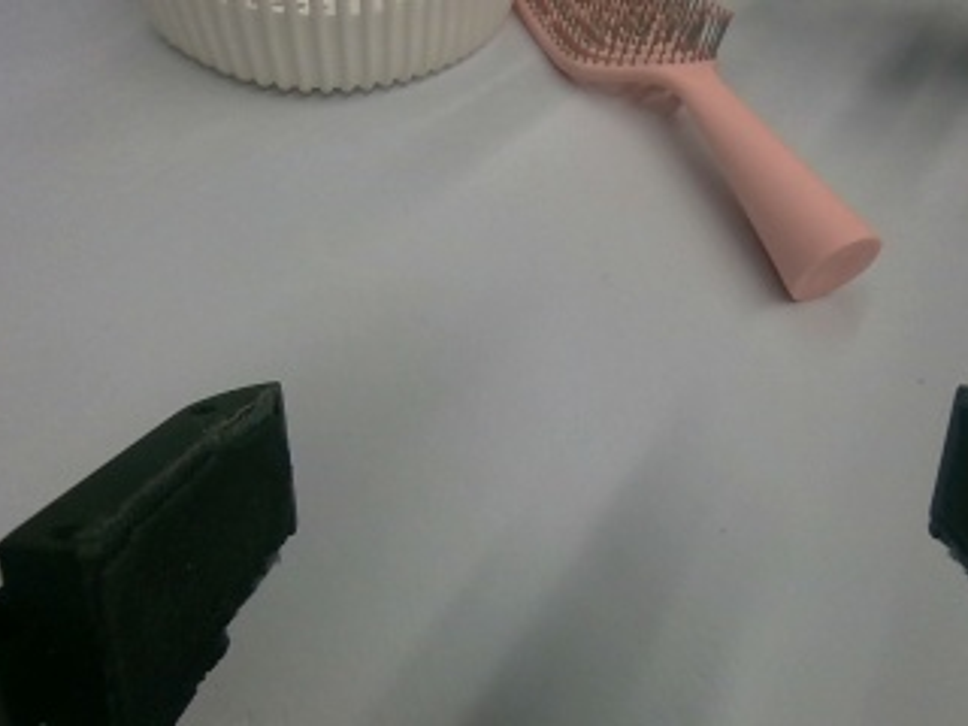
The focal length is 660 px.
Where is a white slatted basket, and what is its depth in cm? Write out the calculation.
Pixel: (307, 46)
Endpoints: (176, 46), (479, 46)
Size in pixels = 479 - 176 = 303 px
Real size ~ 10.8 cm
Depth = focal length * real size / size in pixels = 660 * 10.8 / 303 = 23.5 cm
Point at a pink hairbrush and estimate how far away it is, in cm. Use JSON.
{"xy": [621, 43], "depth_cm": 27.0}
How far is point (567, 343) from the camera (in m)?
0.194
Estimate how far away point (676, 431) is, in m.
0.182
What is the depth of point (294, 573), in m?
0.145
